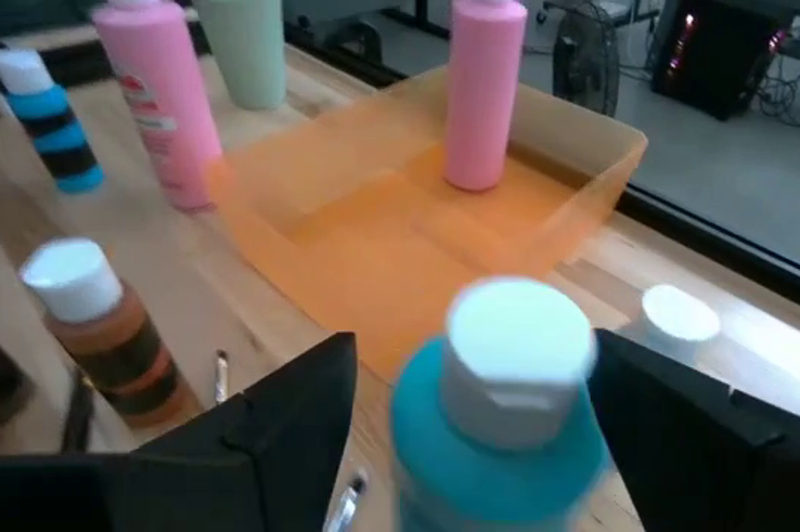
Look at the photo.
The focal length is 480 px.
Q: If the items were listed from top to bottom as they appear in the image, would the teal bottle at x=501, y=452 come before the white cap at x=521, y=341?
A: no
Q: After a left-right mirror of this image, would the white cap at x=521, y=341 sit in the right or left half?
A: left
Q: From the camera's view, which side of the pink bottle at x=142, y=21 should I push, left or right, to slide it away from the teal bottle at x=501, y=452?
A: right
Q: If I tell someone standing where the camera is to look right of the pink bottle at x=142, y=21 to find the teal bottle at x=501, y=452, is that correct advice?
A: yes
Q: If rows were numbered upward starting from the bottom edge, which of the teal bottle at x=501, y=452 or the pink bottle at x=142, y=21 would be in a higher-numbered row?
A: the pink bottle
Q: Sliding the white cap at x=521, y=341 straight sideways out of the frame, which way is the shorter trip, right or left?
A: right
